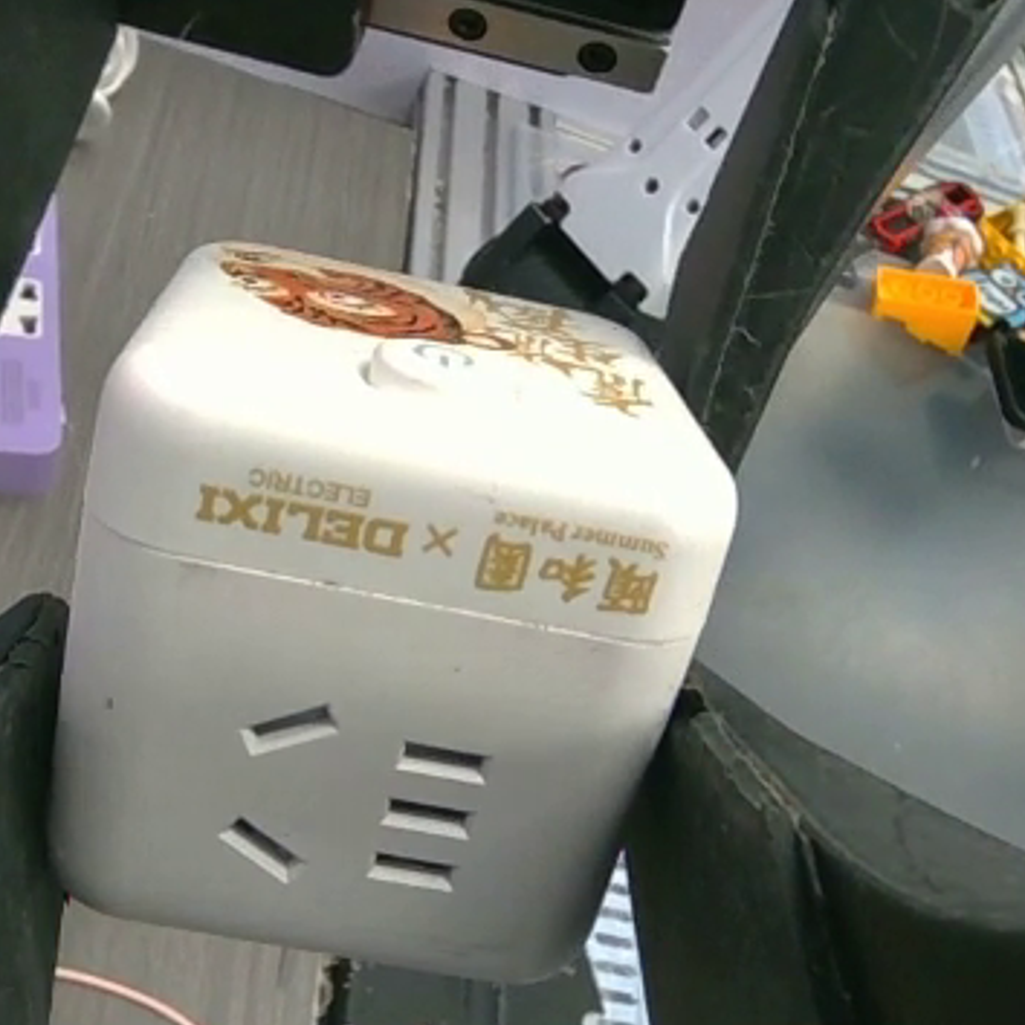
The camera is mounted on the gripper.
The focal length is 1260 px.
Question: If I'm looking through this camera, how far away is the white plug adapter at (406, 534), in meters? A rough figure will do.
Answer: approximately 0.10 m

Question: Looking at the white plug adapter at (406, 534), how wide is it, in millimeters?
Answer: approximately 54 mm

